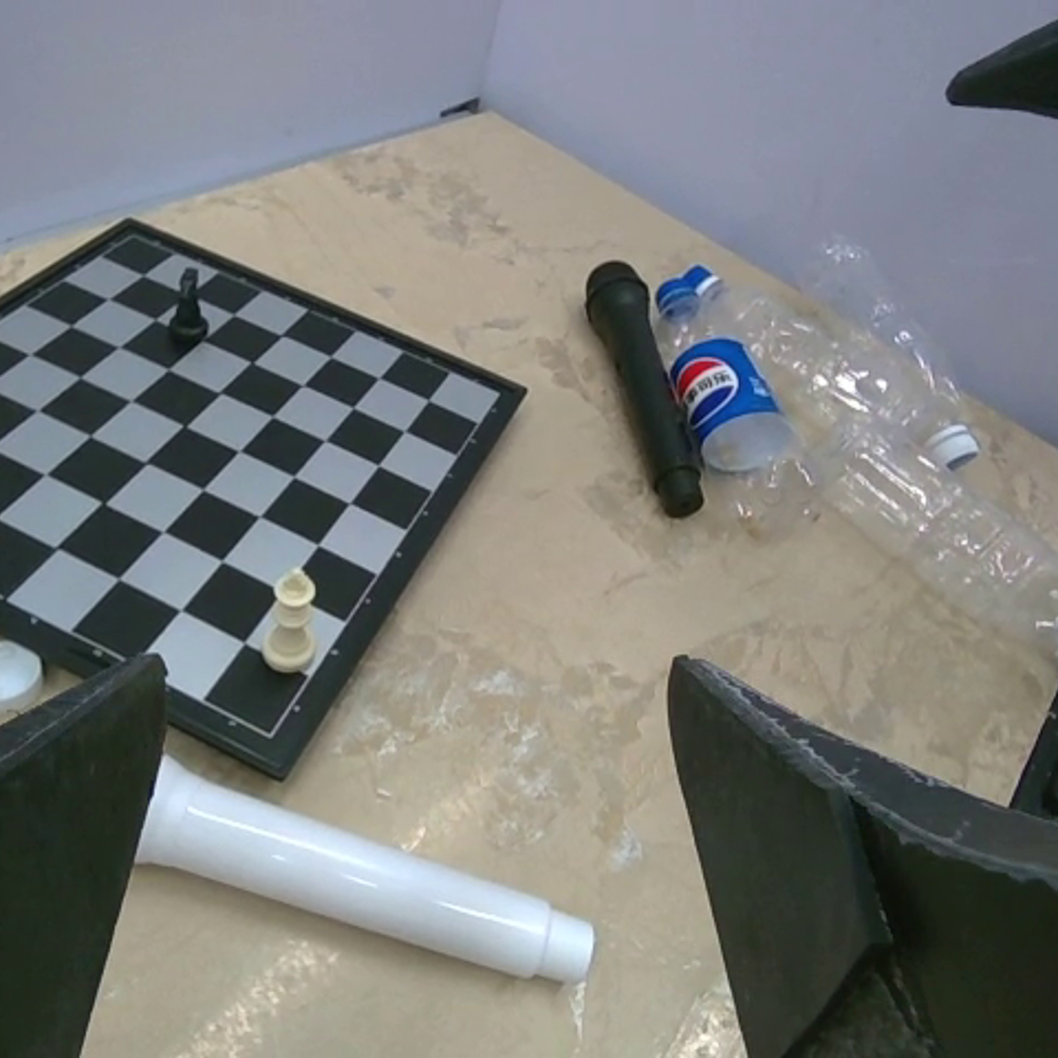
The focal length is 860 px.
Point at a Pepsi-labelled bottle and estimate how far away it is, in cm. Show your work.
Pixel: (759, 472)
Opposite edges: (688, 421), (767, 387)
Apparent size = sqrt((767 - 688)^2 + (421 - 387)^2) = 86 px
Actual size: about 5.5 cm
Depth = focal length * actual size / apparent size = 860 * 5.5 / 86 = 55.0 cm
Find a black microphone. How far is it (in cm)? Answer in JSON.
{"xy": [616, 296], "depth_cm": 64.0}
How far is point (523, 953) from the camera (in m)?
0.337
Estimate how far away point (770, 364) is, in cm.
65.0
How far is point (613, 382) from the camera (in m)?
0.637
